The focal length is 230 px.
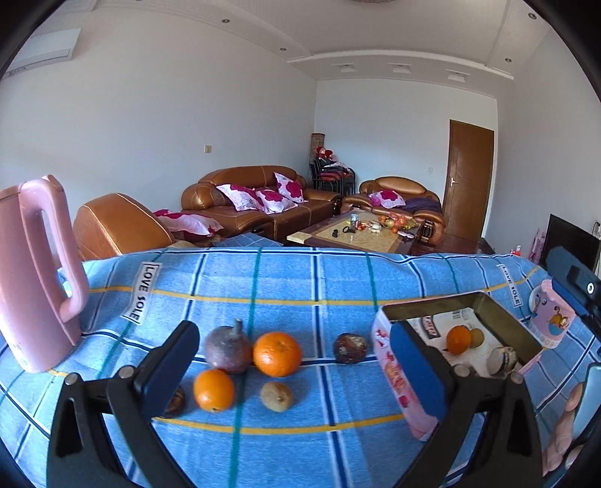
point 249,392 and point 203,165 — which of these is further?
point 203,165

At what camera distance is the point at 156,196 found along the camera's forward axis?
6.463ft

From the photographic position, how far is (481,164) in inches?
109.65

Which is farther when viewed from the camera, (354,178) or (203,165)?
(354,178)

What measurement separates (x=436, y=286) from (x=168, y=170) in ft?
8.061

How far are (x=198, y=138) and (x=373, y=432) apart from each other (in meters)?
2.754

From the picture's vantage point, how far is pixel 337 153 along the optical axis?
4047 millimetres

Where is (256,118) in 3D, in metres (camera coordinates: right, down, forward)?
(-0.524, -1.970, 2.812)

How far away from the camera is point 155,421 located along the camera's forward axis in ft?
0.438

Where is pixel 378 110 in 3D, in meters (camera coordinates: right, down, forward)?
(1.565, -2.695, 3.390)

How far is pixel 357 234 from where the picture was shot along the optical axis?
165.1 cm

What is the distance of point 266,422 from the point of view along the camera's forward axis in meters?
0.153

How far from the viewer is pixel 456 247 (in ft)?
9.580

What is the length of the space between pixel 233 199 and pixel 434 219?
8.436 feet

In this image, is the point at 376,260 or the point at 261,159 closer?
the point at 376,260

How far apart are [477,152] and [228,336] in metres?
4.573

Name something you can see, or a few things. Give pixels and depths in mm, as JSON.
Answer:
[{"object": "blue plaid cloth", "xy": [284, 285], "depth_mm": 290}, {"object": "stalk", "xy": [238, 327], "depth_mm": 196}]

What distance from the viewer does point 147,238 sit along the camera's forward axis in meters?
0.823
